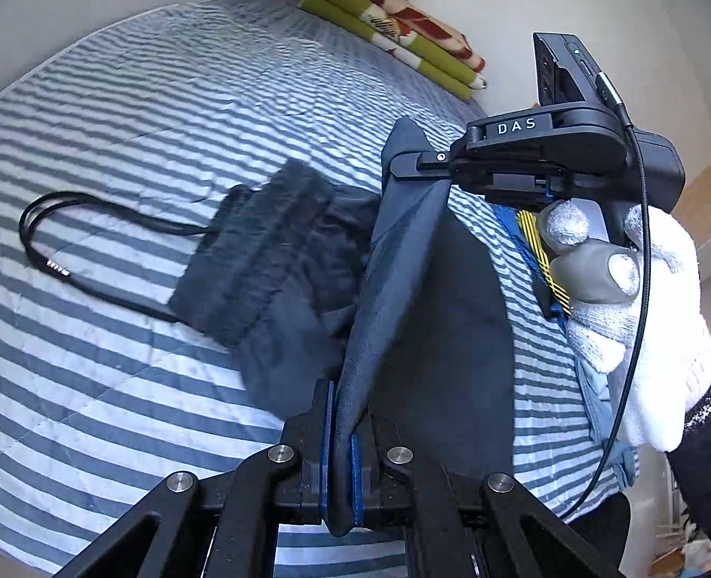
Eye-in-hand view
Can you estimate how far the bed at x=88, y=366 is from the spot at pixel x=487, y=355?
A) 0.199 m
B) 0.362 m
B
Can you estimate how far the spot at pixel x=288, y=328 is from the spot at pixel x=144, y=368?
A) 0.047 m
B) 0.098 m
B
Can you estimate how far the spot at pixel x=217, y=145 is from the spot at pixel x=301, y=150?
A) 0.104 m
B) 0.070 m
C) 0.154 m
A
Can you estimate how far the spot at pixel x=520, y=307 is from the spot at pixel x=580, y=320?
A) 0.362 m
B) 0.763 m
A
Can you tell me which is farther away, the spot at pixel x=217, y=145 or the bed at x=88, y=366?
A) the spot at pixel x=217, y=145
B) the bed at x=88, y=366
A
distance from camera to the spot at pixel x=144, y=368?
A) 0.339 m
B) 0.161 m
B
